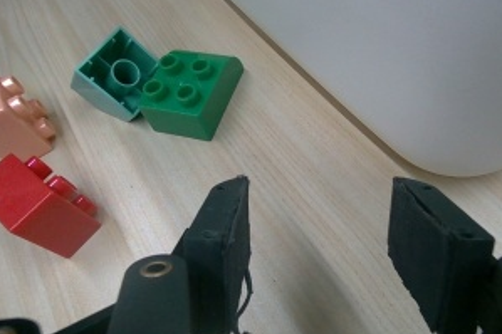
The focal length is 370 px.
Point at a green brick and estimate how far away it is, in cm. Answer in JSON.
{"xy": [188, 91], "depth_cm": 16.1}
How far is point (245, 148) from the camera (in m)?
0.168
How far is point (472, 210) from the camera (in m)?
0.142
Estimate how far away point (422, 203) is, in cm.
8.2
